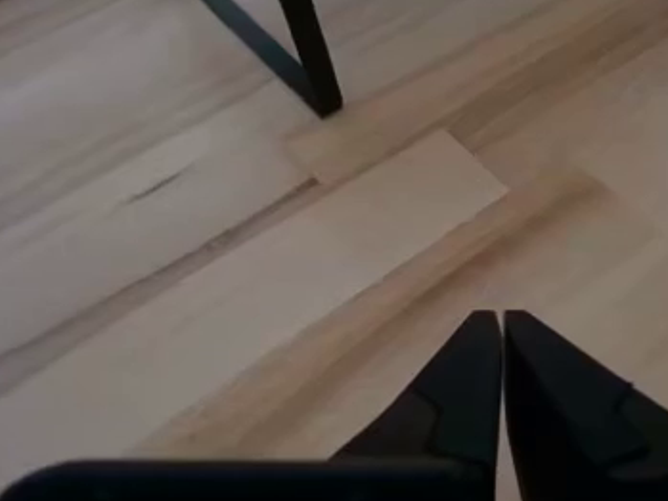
Input: Roughly how far is the surface at (247, 293) from the surface at (544, 209) in the actual scene in centimetres?
Output: Approx. 10.5 centimetres.
Input: Depth reading at the surface at (496, 435) in centimetres?
Output: Approx. 6.3 centimetres.
Input: Tell me the distance between the camera and the surface at (609, 130). Give it in centimetres.
Output: Approx. 21.7 centimetres.
Input: The surface at (234, 339) is how far from the camera in centimetres?
Output: Approx. 20.9 centimetres.
